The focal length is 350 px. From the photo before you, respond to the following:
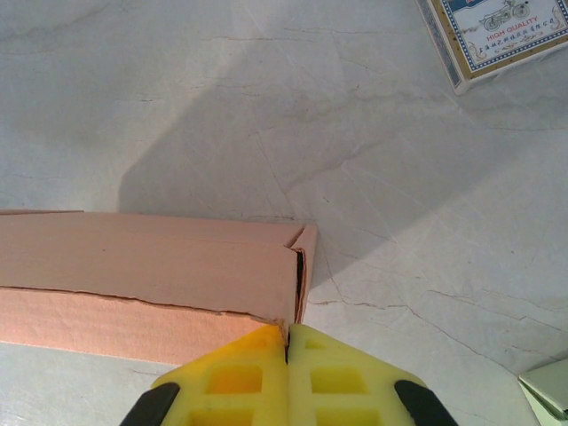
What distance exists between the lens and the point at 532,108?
0.624 ft

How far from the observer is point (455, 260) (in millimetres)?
195

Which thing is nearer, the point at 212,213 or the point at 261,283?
the point at 261,283

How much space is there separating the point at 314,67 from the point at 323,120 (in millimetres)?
34

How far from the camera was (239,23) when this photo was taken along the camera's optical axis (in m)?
0.22

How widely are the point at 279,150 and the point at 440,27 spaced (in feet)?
0.36

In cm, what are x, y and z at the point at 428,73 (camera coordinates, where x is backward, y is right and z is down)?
(-20.1, 8.6, -8.2)

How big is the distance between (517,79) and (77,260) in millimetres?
229

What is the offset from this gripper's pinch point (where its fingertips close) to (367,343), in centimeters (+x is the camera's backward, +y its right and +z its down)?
(-10.8, 5.0, 4.0)

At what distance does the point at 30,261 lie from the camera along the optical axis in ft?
0.34

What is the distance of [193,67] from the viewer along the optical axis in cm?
22.8

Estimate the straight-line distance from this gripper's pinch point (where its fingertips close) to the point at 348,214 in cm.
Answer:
12.5

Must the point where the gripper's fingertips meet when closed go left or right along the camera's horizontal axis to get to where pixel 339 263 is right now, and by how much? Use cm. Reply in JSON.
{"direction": "right", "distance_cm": 3.4}

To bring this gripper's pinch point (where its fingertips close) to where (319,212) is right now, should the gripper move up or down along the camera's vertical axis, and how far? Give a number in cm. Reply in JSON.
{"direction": "up", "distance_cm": 3.6}

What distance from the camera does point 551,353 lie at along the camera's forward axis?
184 millimetres

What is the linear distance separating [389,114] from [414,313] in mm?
116

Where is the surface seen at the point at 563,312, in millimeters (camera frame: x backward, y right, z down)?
(-184, 151, 52)

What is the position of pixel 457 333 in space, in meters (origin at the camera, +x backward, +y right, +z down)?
(-0.193, 0.099, 0.066)

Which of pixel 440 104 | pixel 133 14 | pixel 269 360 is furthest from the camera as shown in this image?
pixel 133 14

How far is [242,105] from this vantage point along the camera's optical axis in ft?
0.72

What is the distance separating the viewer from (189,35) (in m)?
0.23

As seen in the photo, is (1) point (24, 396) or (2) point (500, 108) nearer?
(2) point (500, 108)

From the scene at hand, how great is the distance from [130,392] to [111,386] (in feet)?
0.05

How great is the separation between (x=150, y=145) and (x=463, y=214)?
0.20m

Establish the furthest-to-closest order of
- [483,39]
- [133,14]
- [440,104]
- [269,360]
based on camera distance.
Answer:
[133,14] > [440,104] > [483,39] > [269,360]

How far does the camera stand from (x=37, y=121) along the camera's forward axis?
0.814ft

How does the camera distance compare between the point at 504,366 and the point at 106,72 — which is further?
the point at 106,72
